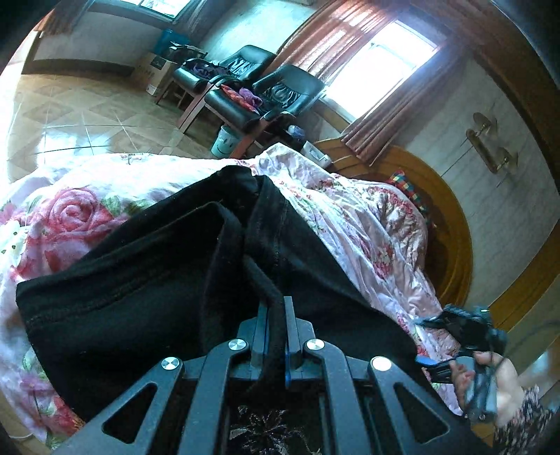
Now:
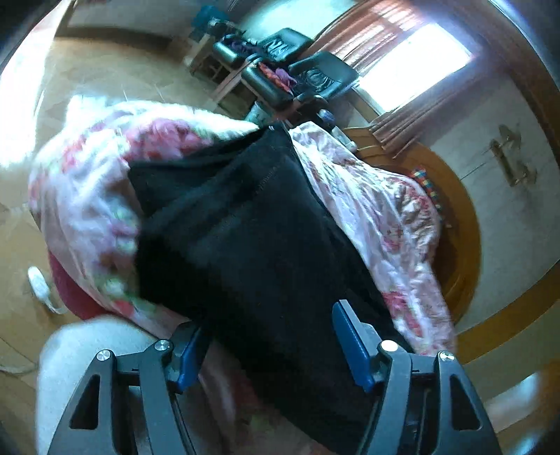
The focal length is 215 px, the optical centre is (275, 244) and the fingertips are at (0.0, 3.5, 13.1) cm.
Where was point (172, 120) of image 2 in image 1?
[75, 193]
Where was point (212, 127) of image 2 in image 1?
[131, 189]
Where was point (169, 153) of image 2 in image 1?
[71, 250]
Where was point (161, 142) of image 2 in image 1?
[59, 236]
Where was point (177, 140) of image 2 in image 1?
[80, 226]
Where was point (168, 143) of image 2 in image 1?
[67, 234]
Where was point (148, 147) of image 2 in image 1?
[45, 245]
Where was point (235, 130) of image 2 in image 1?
[164, 187]
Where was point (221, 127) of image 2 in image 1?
[145, 187]
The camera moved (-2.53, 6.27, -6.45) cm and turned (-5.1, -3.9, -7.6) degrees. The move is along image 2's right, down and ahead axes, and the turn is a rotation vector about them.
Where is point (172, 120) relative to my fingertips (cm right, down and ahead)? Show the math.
In image 1: (75, 193)
Lens distortion: too large to triangulate
Estimated depth ≈ 17.3 cm
Right of the camera ≈ -10.5 cm
Down from the camera ≈ -12.6 cm
Offset = (right, down, depth) - fingertips = (-10.5, -12.6, 17.3) - (0.0, 3.5, 13.1) = (-10.5, -16.1, 4.2) cm
Between the fingers? no
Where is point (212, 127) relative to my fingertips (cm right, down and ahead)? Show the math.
In image 1: (131, 189)
Lens distortion: too large to triangulate
Estimated depth ≈ 20.3 cm
Right of the camera ≈ -6.8 cm
Down from the camera ≈ -12.8 cm
Offset = (right, down, depth) - fingertips = (-6.8, -12.8, 20.3) - (0.0, 3.5, 13.1) = (-6.8, -16.3, 7.2) cm
Between the fingers? no
